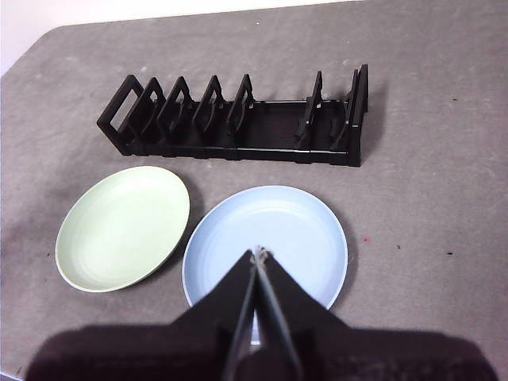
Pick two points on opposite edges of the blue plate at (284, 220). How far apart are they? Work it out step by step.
Actual span ≈ 19.9 cm
Edges: (188, 244), (346, 247)
Span in pixels = sqrt((346 - 188)^2 + (247 - 244)^2) = 158 px
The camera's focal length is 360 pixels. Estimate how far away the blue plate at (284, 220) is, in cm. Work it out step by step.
Distance = focal length * actual span / span in pixels = 360 * 19.9 / 158 = 45.3 cm
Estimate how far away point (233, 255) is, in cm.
46.1
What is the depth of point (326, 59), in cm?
64.2
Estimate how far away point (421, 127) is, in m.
0.51
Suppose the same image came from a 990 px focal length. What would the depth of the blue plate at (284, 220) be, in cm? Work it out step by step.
Distance = focal length * actual span / span in pixels = 990 * 19.9 / 158 = 124.7 cm
